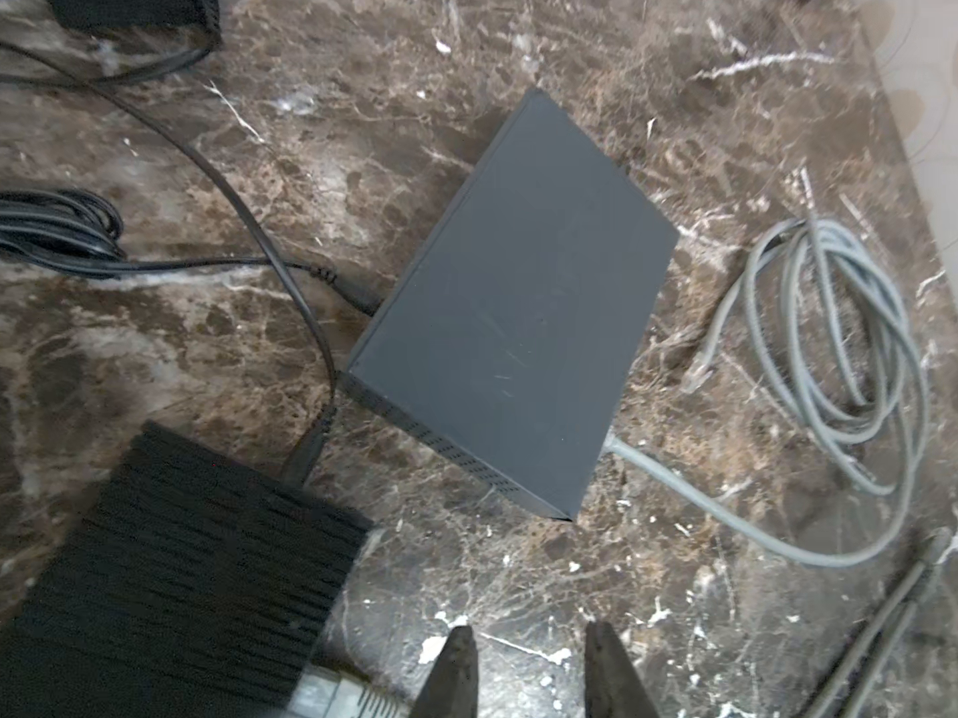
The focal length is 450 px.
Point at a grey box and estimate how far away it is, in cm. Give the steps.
Location: (493, 353)
Edges: (430, 234), (630, 363)
Apparent span = √((630 - 430)² + (363 - 234)²) = 238 px
True span ≈ 10.0 cm
Distance = focal length × true span / apparent span = 450 × 10.0 / 238 = 18.9 cm
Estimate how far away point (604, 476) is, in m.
0.219
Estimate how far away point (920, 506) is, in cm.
36.3
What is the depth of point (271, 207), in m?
0.168
